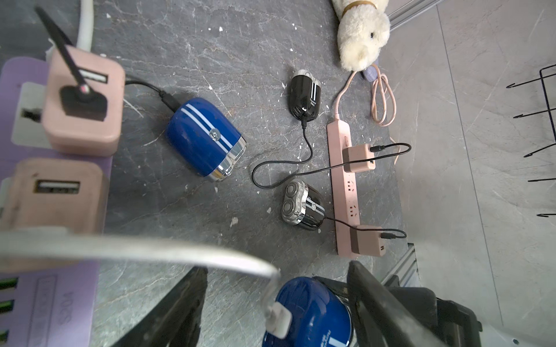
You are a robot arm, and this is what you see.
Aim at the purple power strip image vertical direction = down
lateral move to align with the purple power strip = left by 0.118 m
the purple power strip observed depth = 0.100 m
